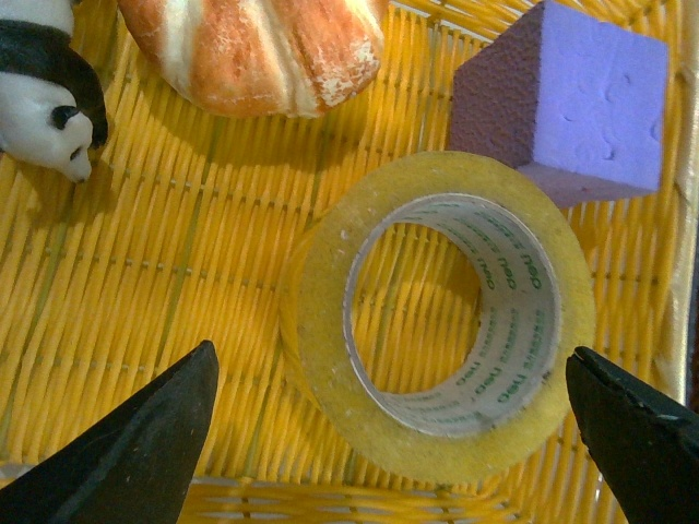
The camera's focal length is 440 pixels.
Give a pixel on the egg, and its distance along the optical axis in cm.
I don't see an egg.
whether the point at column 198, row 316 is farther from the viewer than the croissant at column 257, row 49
Yes
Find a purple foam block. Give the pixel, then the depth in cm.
column 579, row 104, 15.2cm
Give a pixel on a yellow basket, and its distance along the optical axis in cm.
column 131, row 284, 16.5cm
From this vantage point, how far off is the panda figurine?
About 12.7cm
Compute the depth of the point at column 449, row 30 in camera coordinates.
About 20.9cm
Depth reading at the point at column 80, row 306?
About 16.0cm
